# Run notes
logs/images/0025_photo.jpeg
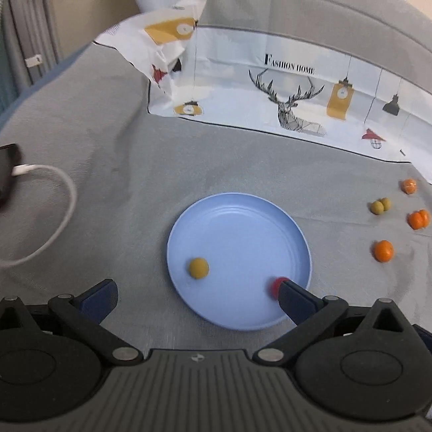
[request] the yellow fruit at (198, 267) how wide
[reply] 2.7 centimeters
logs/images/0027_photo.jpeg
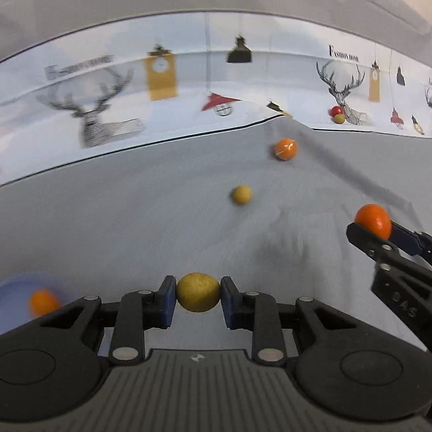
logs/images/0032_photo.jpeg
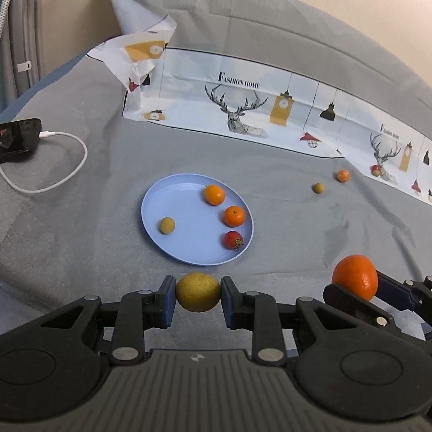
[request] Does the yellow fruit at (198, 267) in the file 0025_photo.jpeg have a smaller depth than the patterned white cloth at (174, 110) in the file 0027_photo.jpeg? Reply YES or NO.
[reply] YES
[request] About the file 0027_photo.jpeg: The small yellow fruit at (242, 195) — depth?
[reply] 33.3 centimeters
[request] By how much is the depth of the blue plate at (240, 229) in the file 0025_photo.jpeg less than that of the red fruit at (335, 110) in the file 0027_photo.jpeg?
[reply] 13.2 centimeters
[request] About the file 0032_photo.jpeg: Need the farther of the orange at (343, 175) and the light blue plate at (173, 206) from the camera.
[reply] the orange
